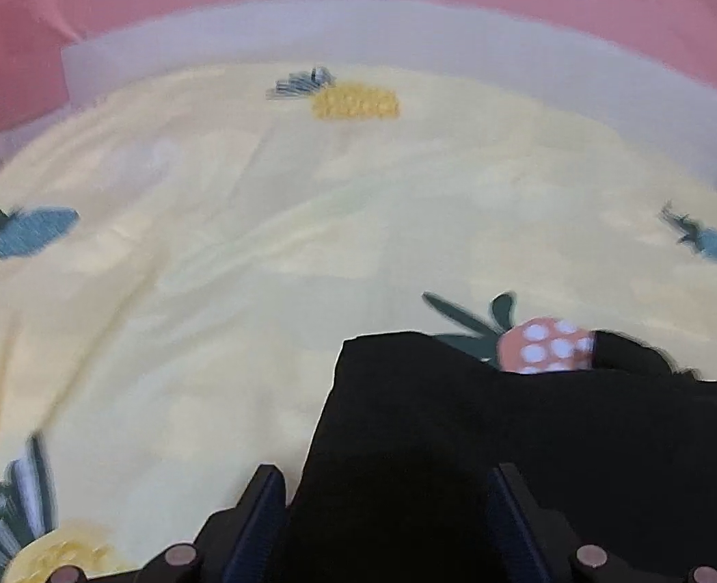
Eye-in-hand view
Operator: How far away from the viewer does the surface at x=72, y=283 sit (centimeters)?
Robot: 27.9 centimeters
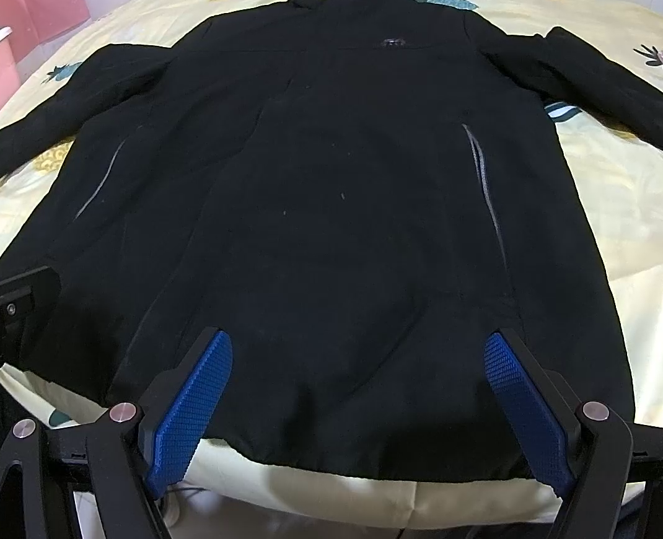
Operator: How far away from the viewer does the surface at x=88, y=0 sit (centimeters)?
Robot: 83.3 centimeters
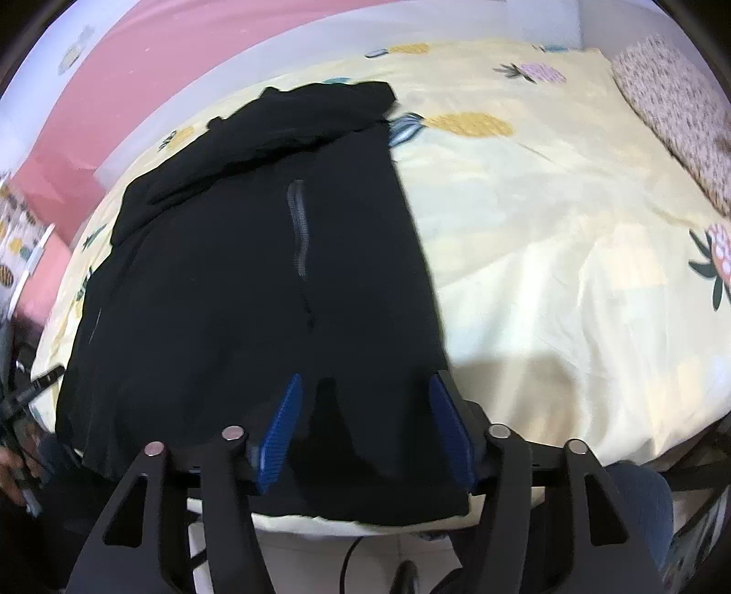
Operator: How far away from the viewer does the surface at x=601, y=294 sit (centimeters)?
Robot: 14.3 centimeters
